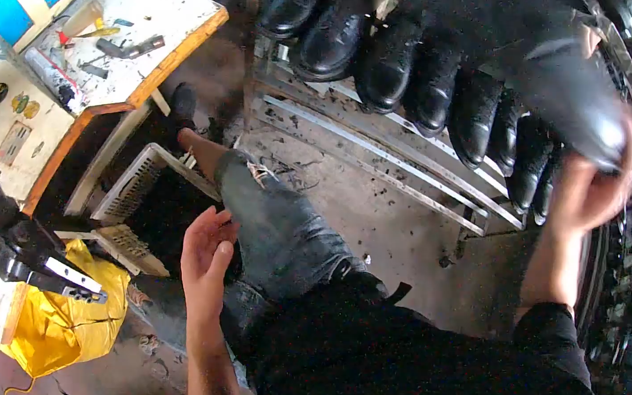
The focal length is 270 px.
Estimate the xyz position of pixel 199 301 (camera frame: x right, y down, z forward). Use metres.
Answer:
(-0.159, 0.149, 0.337)

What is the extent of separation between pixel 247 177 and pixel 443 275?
1.129 metres

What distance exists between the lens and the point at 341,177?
1.277 metres

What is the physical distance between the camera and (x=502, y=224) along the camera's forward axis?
1.056 m

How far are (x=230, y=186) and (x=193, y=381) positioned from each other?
1.485ft

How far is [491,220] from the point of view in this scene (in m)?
1.077

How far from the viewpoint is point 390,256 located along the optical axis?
126.5 centimetres

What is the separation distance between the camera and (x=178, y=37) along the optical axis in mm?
415

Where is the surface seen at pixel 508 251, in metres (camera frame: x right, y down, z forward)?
(0.931, 0.267, 1.044)

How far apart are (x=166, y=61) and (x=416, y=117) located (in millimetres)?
497

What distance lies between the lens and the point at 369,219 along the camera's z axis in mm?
1254

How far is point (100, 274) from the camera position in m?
0.834

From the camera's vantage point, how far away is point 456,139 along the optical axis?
0.515m

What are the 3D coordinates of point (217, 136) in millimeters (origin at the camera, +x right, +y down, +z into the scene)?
(-457, -284, 1189)

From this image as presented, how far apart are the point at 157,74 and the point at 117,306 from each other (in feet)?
3.339

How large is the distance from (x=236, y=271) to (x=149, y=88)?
1.327 ft

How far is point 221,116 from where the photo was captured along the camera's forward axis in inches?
46.09
